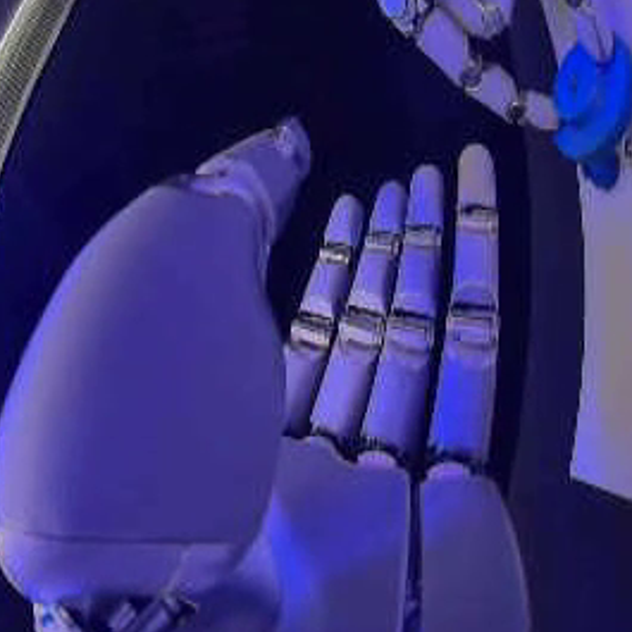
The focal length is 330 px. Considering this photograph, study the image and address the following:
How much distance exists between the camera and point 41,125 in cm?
74.0

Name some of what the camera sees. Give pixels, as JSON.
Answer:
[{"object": "gear", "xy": [592, 103]}]

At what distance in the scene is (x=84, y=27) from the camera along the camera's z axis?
77.0 centimetres

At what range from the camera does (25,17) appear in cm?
67.3

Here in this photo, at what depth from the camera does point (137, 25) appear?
727 millimetres

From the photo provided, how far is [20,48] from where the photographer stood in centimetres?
69.9

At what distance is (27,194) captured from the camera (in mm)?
715

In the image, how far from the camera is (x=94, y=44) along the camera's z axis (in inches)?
29.40

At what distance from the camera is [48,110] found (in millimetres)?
744
